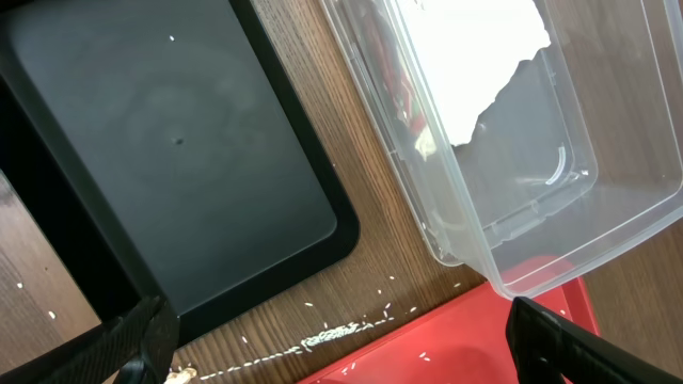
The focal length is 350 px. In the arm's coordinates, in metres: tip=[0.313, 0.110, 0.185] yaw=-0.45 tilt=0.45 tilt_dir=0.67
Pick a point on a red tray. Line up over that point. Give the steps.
Red tray: pixel (448, 341)
Going straight down, the gripper lands at: (291, 220)
Offset right in the picture: about 0.147 m
Offset up in the picture: about -0.119 m
Picture right, in the arm's axes = (cos(yaw), sin(yaw)) = (cos(-0.45), sin(-0.45)) = (0.900, -0.435)
Picture up, in the arm's axes = (-sin(yaw), cos(yaw)) = (0.435, 0.900)
Move = offset right * picture right + offset up * picture up = 0.147 * (0.900, -0.435) + (-0.119) * (0.435, 0.900) = (0.081, -0.171) m
Goal = tip + move = (0.313, 0.110) + (0.081, -0.171) = (0.394, -0.061) m
Length of the move = sqrt(0.081^2 + (-0.171)^2) = 0.189 m
Lined up before moving (within 0.02 m)? 0.189 >= 0.02, so no
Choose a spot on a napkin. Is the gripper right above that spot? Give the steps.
Napkin: pixel (470, 53)
Going straight down, the gripper lands at: (291, 220)
Offset right in the picture: about 0.150 m
Offset up in the picture: about 0.142 m
Picture right, in the arm's axes = (cos(yaw), sin(yaw)) = (cos(-0.45), sin(-0.45)) = (0.900, -0.435)
Picture up, in the arm's axes = (-sin(yaw), cos(yaw)) = (0.435, 0.900)
Move = offset right * picture right + offset up * picture up = 0.150 * (0.900, -0.435) + 0.142 * (0.435, 0.900) = (0.197, 0.063) m
Goal = tip + move = (0.313, 0.110) + (0.197, 0.063) = (0.510, 0.173) m
Length of the move = sqrt(0.197^2 + 0.063^2) = 0.207 m
Lined up (within 0.02 m)? 0.207 >= 0.02, so no
